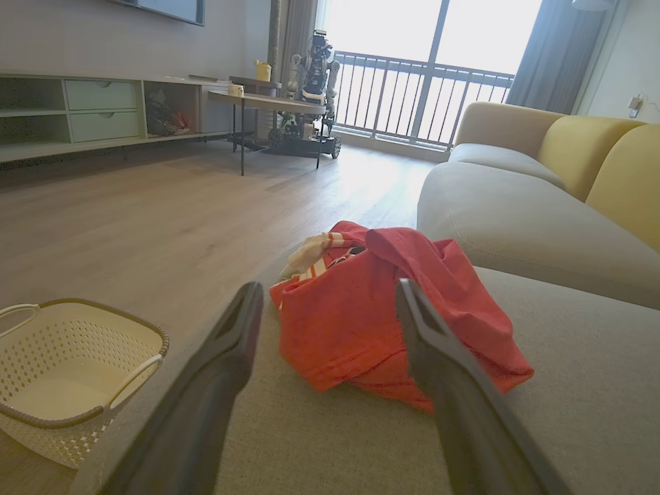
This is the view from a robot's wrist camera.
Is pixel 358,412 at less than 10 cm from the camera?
No.
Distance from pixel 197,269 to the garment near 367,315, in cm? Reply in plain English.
The real-world distance between the garment near 367,315 and pixel 197,269 is approximately 98.0 cm.
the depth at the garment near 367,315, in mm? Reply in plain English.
The camera is separated from the garment near 367,315 by 257 mm.
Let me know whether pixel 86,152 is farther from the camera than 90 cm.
Yes.
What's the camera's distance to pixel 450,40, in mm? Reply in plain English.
Looking through the camera, pixel 450,40 is about 3552 mm away.
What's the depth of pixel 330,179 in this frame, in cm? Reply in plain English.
The distance from the camera to pixel 330,179 is 241.5 cm.
